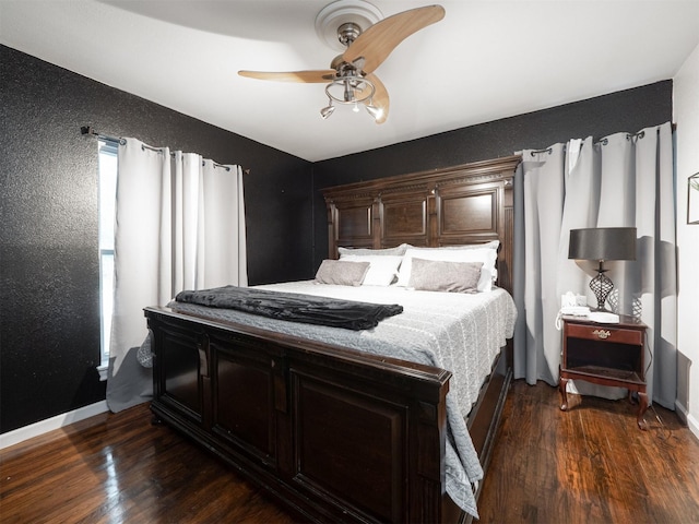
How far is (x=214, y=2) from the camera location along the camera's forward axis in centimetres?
169

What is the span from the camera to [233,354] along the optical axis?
1681 millimetres

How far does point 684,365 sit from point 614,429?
720mm

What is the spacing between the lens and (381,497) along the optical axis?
3.90 feet

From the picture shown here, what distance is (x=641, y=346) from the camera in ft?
7.10

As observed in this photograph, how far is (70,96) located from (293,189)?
7.61ft

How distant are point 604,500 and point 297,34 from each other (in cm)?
290

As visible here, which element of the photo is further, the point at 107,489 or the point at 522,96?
the point at 522,96

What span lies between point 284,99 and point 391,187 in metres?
1.47

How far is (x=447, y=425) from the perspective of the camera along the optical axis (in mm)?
1132

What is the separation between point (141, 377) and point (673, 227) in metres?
4.18

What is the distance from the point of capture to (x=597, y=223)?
2.61 metres

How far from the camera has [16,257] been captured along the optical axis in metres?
2.08

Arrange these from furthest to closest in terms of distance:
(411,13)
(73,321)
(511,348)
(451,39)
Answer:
(511,348) > (73,321) > (451,39) > (411,13)

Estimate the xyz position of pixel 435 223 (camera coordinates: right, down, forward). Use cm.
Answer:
(89, -40, 338)

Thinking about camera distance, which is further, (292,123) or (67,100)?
(292,123)

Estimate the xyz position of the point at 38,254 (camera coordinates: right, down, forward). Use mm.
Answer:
(-2072, -47, 2166)

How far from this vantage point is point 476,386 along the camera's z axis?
158 centimetres

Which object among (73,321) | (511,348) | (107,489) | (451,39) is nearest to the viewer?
(107,489)

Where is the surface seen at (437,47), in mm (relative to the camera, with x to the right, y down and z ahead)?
(550, -1343, 2033)

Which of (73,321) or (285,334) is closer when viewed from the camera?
(285,334)

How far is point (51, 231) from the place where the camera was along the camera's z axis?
7.28 ft

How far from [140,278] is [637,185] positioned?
3918mm
